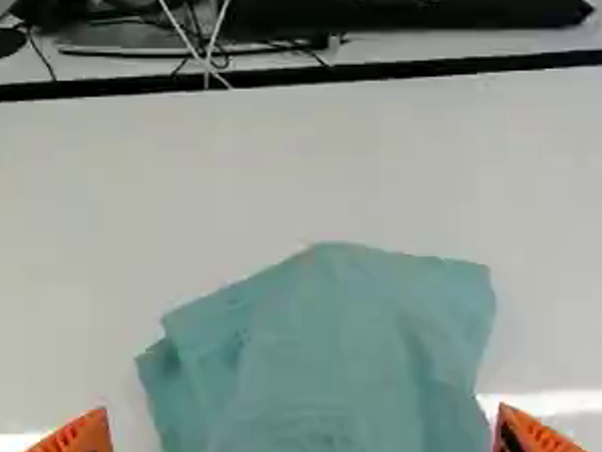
Distance of the surface at 312,410 from the lens, in inches?
8.3
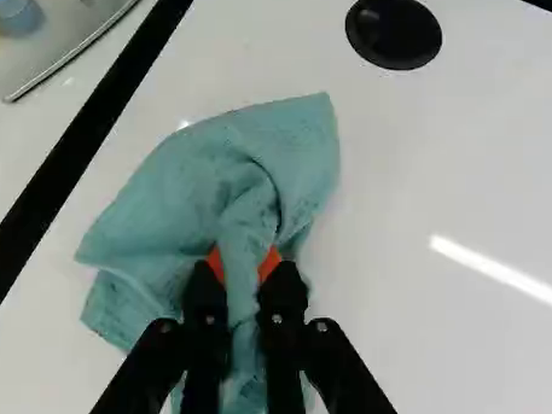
Distance of the surface at 383,117 from the lens, in inches?
10.0
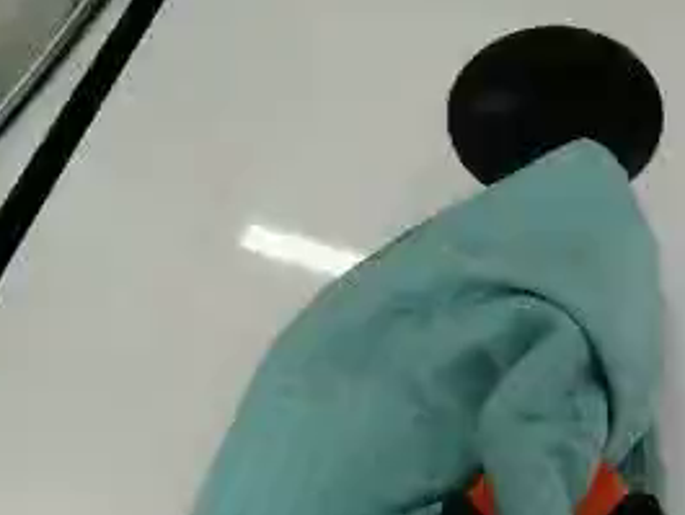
Distance of the surface at 45,45 from the lens, in inches?
16.2
